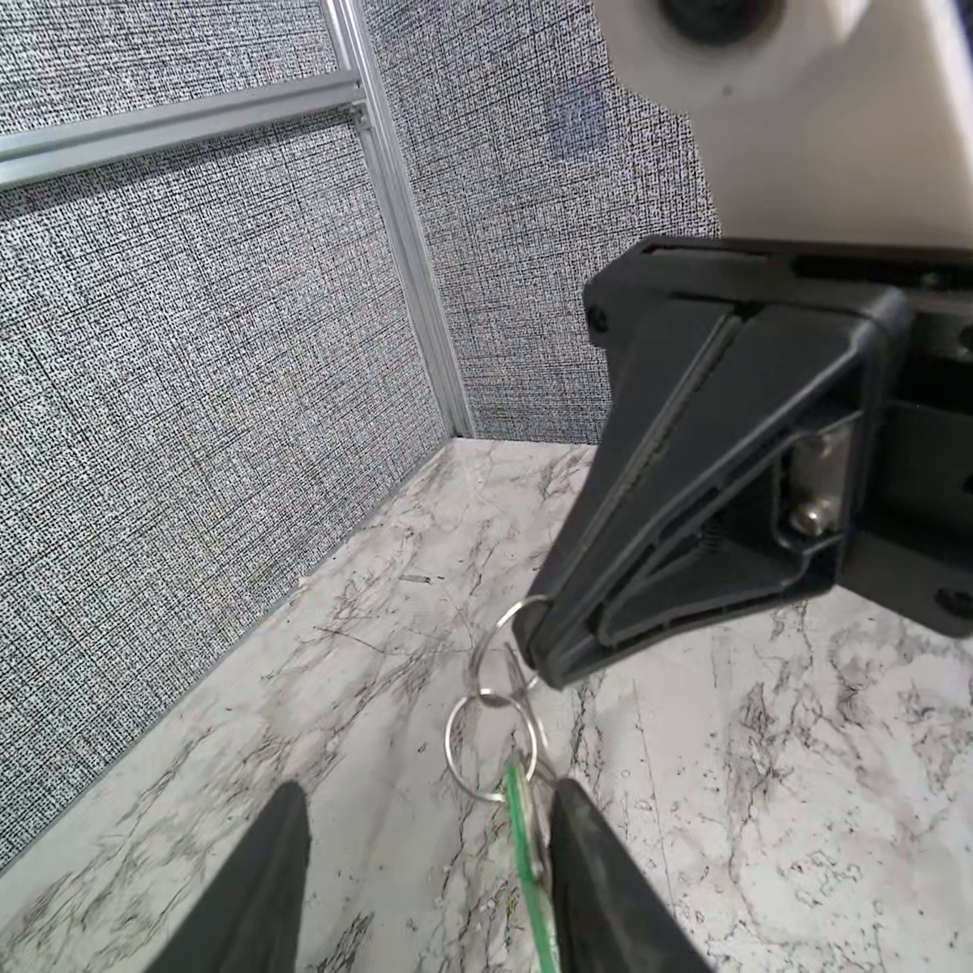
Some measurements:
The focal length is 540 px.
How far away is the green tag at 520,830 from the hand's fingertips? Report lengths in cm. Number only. 2.2
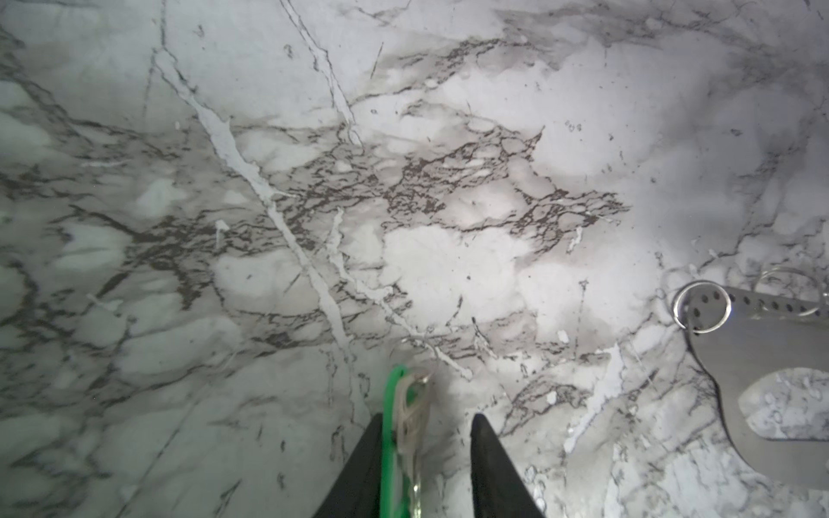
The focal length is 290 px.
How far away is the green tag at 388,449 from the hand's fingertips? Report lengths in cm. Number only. 1.5
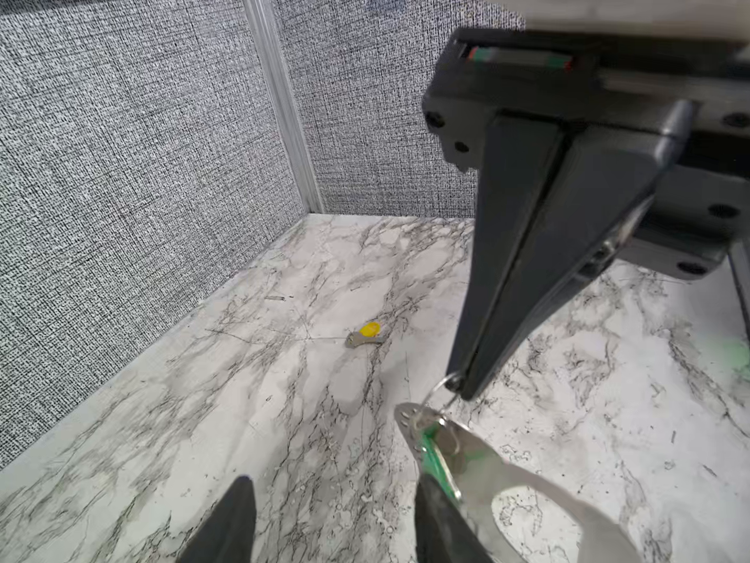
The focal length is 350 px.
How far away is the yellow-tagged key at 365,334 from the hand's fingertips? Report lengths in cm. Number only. 37.6
